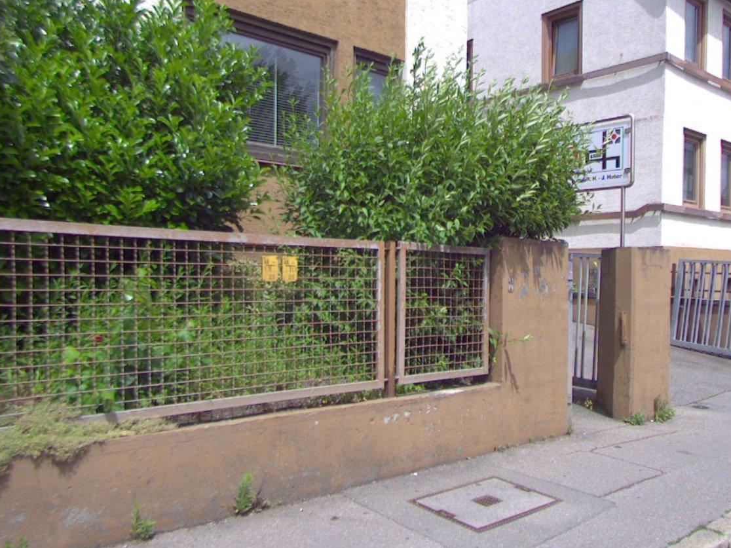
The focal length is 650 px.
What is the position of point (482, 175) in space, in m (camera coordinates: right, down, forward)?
(0.89, -0.71, 4.88)

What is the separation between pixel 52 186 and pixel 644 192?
1169 centimetres

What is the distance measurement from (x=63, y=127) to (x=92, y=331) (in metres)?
1.35

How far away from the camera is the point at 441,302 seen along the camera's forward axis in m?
4.89

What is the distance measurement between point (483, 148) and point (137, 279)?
2540mm

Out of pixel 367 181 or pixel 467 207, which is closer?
pixel 467 207

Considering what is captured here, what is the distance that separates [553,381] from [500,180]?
3749 millimetres

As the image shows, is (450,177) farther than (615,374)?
No

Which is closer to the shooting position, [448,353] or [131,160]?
[131,160]

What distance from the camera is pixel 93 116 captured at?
4.34 m

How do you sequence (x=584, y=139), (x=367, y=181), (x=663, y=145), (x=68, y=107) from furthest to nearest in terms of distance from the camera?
(x=663, y=145) → (x=584, y=139) → (x=367, y=181) → (x=68, y=107)

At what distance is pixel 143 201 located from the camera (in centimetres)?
424

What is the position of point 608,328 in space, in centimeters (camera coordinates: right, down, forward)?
(254, 55, 668)

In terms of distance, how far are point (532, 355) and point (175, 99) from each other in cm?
325

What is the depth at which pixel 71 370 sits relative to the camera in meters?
3.64

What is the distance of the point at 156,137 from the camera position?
174 inches

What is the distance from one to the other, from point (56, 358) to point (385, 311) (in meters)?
1.94

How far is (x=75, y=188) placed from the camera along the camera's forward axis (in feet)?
13.5

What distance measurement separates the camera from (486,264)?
16.4 ft

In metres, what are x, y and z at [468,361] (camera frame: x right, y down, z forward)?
(0.82, 0.67, 5.14)

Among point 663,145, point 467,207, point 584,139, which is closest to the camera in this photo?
point 467,207

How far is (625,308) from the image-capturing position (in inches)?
243

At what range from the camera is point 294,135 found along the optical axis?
536cm
